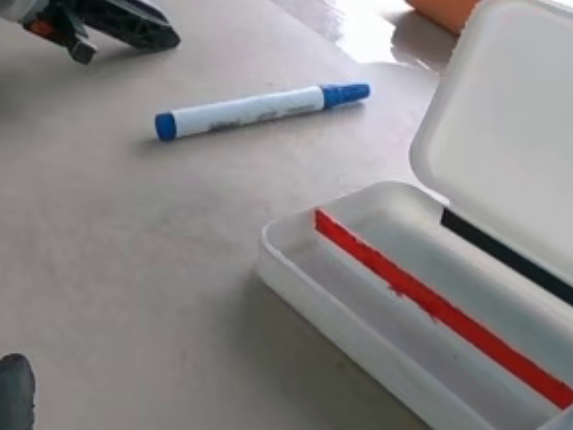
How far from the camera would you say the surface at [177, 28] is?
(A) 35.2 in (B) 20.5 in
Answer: B
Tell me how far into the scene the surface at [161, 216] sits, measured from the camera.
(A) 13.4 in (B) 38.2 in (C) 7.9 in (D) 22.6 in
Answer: A
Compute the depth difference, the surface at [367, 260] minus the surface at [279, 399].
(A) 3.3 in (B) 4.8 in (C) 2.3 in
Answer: C
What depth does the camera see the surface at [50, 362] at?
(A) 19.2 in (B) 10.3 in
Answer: B
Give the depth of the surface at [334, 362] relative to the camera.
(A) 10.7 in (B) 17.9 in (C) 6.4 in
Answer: A
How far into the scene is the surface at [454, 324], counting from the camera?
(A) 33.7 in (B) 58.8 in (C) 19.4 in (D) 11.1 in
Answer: D
